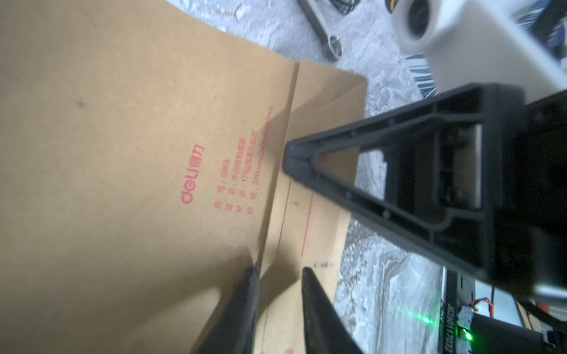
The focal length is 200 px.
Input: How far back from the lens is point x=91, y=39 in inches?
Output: 2.8 inches.
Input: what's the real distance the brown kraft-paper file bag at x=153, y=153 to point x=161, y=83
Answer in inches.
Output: 1.1 inches.
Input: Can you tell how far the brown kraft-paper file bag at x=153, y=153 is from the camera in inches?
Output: 3.1 inches.
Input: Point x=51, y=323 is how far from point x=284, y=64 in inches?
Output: 5.5 inches.
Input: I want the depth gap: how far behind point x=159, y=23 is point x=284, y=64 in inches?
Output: 1.4 inches.
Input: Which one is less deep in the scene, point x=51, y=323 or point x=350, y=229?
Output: Point x=51, y=323.
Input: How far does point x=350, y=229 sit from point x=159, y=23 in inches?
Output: 6.2 inches.
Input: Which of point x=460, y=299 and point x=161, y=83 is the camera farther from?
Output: Point x=460, y=299.
